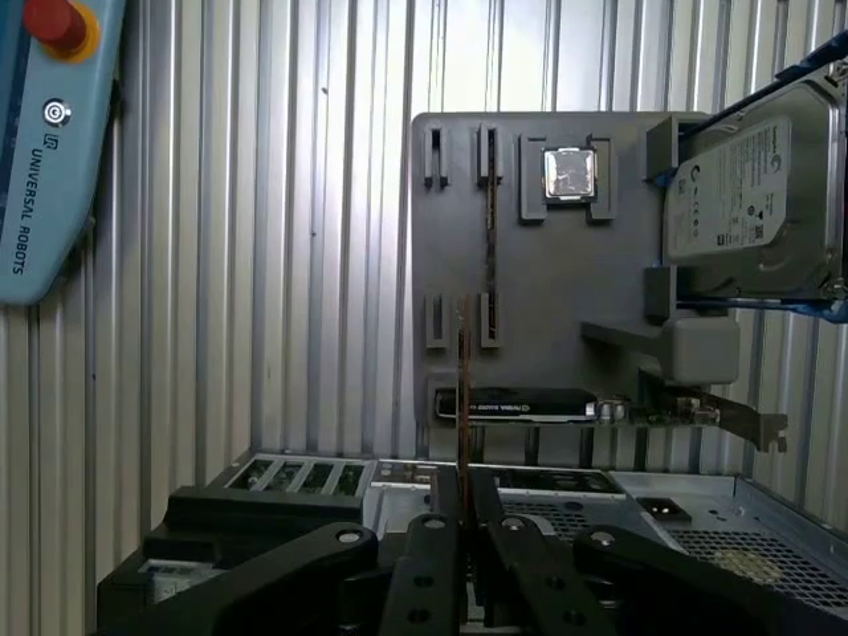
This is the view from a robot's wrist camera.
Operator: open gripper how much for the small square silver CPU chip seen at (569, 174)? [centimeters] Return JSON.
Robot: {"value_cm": 3.4}
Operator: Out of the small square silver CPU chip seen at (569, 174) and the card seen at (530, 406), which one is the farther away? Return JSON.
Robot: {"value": "small square silver CPU chip"}
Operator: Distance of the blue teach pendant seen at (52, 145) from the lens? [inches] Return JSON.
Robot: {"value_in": 12.5}
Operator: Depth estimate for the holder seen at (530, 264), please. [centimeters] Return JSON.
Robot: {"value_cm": 35.4}
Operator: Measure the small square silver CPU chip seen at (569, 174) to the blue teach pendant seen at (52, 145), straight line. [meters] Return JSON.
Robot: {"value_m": 0.323}
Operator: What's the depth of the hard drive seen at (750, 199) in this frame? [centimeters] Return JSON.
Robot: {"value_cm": 25.9}
